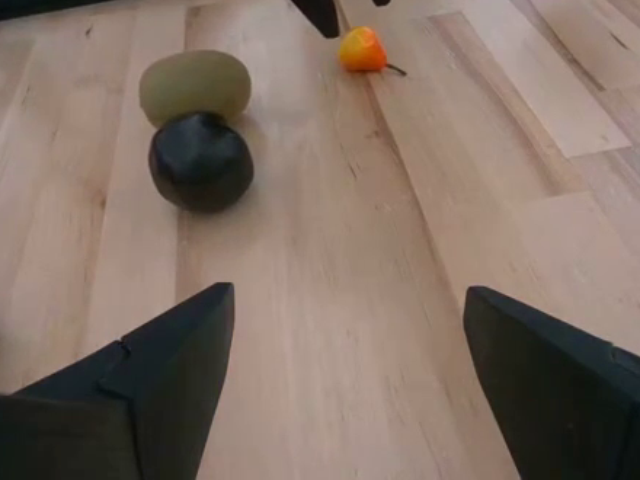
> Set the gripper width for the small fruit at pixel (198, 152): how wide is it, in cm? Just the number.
5.4
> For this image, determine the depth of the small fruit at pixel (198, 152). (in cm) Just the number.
24.8
